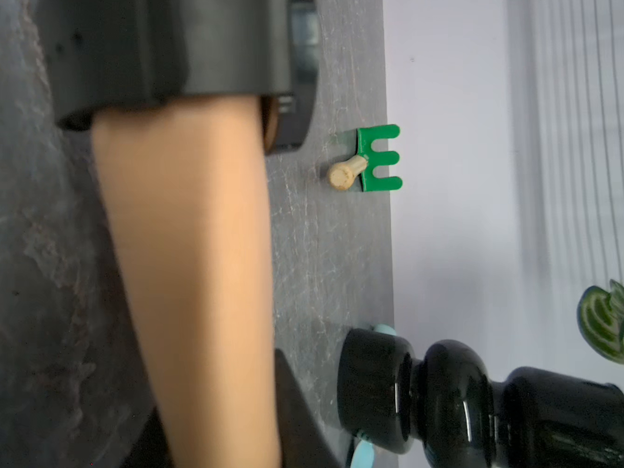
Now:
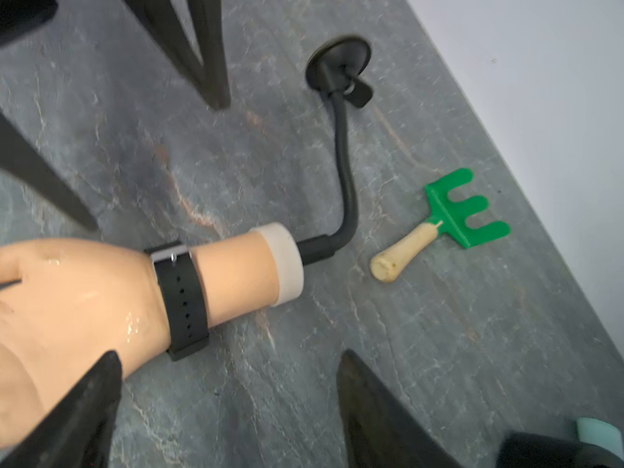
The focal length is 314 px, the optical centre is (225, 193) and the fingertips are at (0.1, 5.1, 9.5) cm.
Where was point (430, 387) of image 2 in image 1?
[328, 286]
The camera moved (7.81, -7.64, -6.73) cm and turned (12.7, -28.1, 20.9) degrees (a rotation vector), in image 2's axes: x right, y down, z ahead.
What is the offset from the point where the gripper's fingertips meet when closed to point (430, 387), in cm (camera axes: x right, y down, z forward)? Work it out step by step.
In image 1: (328, 286)
Lens distortion: small
With the camera's turn undone = (328, 286) rotated by (-12.7, 28.1, -20.9) degrees = (644, 322)
Disparity in x = 644 - 430 = 214 px
Pixels from centre = 644 - 225 = 419 px
Depth = (focal length * move right - pixels from centre * move ahead) / disparity = (314 * 7.81 - 419 * (-6.73)) / 214 = (2452.34 - (-2819.87)) / 214 = 5272.21 / 214 = 24.6 cm
Right of the camera ≈ 16.1 cm
Down from the camera ≈ 14.3 cm
Offset = (right, down, depth) - fingertips = (16.1, 14.3, 24.6) - (0.1, 5.1, 9.5) = (16.0, 9.2, 15.1) cm
Would the fingertips close on that exact spot? no
